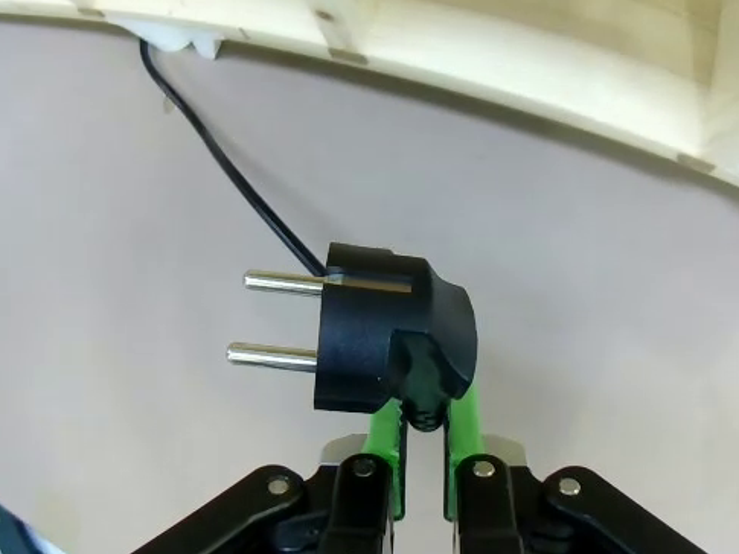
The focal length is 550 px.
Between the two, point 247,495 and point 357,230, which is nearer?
point 247,495

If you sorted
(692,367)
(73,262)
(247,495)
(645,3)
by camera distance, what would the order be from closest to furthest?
1. (247,495)
2. (645,3)
3. (692,367)
4. (73,262)

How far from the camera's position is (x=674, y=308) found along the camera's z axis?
298 millimetres

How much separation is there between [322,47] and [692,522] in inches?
14.43

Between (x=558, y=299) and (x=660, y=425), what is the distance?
0.104m

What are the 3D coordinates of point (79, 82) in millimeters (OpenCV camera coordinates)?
(-230, -149, 373)

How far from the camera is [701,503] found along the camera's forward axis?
0.288 metres

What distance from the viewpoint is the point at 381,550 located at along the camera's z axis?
0.084 m

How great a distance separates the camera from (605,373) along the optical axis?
30.3 cm

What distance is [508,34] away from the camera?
25.1 centimetres

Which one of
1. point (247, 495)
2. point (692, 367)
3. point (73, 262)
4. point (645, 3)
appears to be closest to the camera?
point (247, 495)

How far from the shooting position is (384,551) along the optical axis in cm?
8.6

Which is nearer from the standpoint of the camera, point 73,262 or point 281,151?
point 281,151

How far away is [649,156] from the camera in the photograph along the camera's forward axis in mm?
304

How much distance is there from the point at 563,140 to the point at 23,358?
0.421 meters

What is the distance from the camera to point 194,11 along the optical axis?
0.281m

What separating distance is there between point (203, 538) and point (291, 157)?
281 millimetres

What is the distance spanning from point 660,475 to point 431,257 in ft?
0.655

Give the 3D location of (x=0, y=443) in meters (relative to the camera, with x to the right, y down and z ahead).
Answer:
(-0.310, 0.141, 0.373)

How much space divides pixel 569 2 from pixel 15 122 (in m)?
0.425

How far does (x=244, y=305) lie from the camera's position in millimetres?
341

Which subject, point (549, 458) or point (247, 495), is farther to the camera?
point (549, 458)

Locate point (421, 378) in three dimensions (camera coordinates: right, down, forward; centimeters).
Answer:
(1.2, 2.4, 12.6)
